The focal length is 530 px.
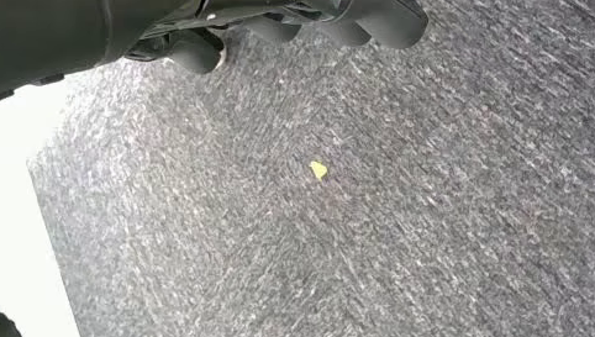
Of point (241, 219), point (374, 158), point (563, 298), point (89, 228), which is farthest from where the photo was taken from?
point (89, 228)

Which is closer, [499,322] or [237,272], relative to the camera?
[499,322]

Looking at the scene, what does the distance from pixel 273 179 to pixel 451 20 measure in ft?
1.270

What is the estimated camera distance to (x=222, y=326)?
0.995 meters

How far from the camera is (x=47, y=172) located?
1615 millimetres

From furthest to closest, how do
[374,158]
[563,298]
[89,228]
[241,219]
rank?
[89,228] > [241,219] > [374,158] > [563,298]

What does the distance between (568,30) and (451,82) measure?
144 mm

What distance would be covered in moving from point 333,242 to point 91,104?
0.877m

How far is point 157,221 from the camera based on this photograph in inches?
45.74

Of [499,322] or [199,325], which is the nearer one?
[499,322]

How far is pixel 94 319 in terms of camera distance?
1.367 m

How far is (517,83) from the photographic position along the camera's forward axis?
2.027ft

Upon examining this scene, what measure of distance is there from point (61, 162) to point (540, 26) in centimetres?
135.2

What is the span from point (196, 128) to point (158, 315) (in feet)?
1.392

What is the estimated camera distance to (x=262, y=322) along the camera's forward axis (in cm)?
91.7

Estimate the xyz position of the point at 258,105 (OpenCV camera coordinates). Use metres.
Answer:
(-0.070, -0.110, 0.934)

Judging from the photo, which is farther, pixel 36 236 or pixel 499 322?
pixel 36 236

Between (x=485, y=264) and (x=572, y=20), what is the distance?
0.947ft

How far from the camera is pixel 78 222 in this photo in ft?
4.707

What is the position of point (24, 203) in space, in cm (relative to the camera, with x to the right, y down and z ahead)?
(-81.2, 10.2, 153.6)

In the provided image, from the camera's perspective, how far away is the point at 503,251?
0.625m

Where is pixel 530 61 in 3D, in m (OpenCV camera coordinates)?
(0.261, -0.121, 0.608)

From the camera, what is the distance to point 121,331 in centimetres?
127.1
